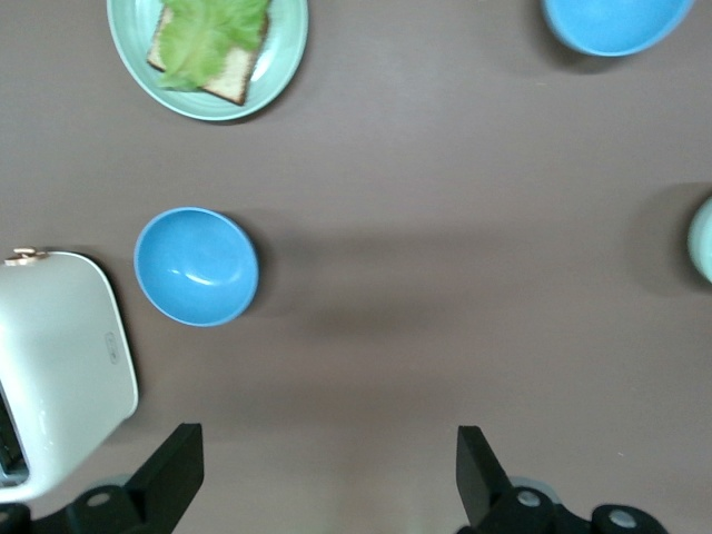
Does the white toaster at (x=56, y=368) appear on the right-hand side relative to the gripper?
no
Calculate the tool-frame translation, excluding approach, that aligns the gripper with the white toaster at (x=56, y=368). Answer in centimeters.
left 28.8, down 5.5
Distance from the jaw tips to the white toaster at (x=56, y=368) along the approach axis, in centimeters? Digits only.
25.2
